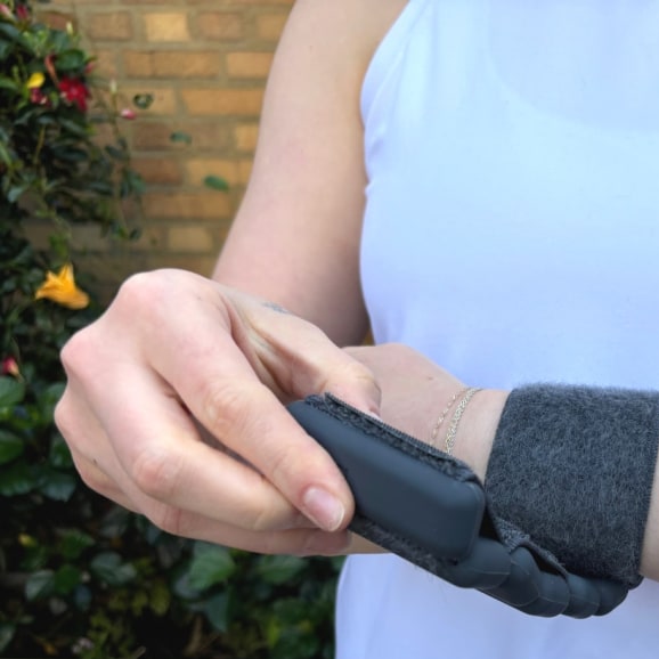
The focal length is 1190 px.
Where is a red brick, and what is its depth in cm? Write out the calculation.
Position in the image: (171, 64)
Opposite edges: (123, 64), (219, 65)
Apparent size = √((219 - 123)² + (65 - 64)²) = 96 px
Physical size ≈ 21.0 cm
Distance = focal length × physical size / apparent size = 1190 × 21.0 / 96 = 260.3 cm
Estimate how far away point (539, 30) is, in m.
1.08
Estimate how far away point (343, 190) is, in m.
1.23
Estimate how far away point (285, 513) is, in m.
0.81
